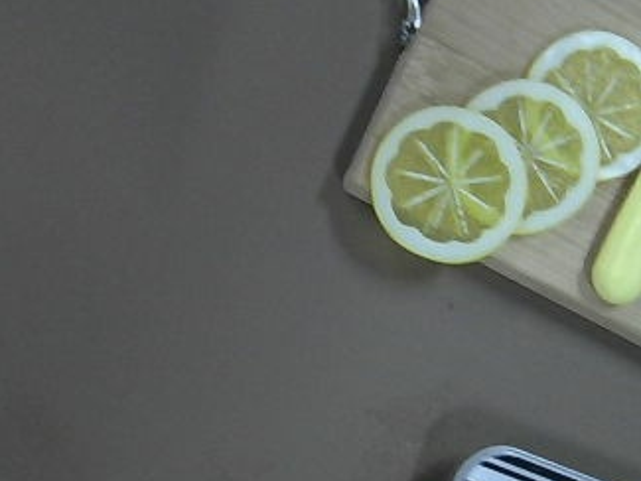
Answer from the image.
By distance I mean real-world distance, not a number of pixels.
<question>how far apart pixel column 150, row 4 and pixel column 26, row 308</question>
<answer>12.6 cm.</answer>
<question>how far apart pixel column 14, row 233 and pixel column 212, row 245</question>
<answer>7.4 cm.</answer>
<question>how far apart pixel column 188, row 22 and pixel column 30, row 166</question>
<answer>8.3 cm.</answer>
<question>I'm checking: pixel column 212, row 245 further than 80 cm from the camera? Yes or no?</question>
<answer>No.</answer>
<question>Report the depth value at pixel column 14, row 233.</question>
<answer>34.0 cm.</answer>
